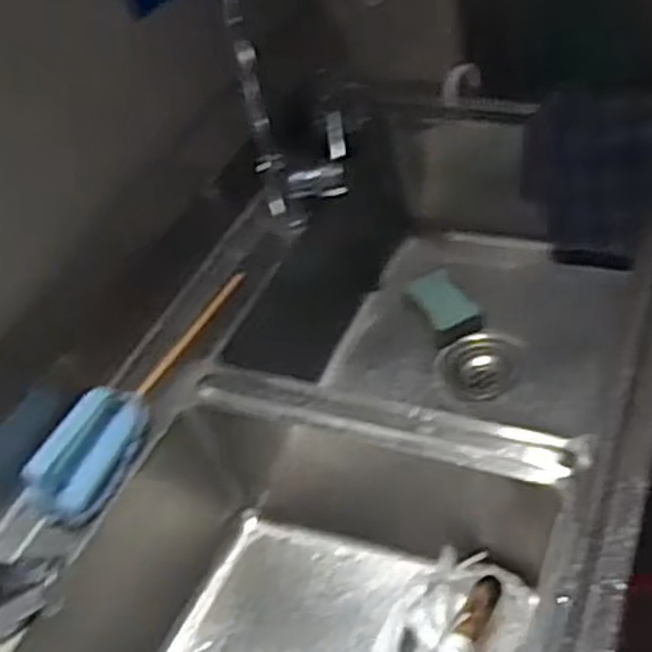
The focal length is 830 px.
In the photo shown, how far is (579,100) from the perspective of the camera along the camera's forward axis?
1.027 metres

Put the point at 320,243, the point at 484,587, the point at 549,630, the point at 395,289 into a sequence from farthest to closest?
the point at 395,289 → the point at 320,243 → the point at 484,587 → the point at 549,630

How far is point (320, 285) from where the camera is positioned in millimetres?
1137

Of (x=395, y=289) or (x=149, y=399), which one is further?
(x=395, y=289)

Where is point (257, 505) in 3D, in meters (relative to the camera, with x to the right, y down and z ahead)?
(-0.078, 0.218, 1.047)

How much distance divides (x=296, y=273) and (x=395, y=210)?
0.812ft

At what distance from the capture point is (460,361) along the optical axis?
3.810ft

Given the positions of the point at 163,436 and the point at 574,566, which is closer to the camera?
the point at 574,566

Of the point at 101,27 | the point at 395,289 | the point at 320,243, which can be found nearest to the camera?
the point at 101,27

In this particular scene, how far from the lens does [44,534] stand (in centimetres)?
84.6

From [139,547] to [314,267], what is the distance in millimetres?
411

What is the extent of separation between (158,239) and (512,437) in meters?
0.487

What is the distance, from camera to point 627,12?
1.226 metres

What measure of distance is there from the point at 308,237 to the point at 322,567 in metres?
0.411

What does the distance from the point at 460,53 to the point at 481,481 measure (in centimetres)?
63.4

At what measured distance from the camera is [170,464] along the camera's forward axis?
0.918 metres

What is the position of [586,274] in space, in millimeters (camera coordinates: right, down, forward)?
(384, -75, 1181)

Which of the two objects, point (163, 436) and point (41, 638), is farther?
point (163, 436)

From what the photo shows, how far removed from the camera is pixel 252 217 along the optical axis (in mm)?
1070

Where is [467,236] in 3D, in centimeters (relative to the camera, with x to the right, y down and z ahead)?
(21.8, -13.8, 125.3)

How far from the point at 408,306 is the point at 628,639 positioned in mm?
640

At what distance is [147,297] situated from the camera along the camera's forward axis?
101.0 centimetres

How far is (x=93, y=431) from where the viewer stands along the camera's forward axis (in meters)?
0.840
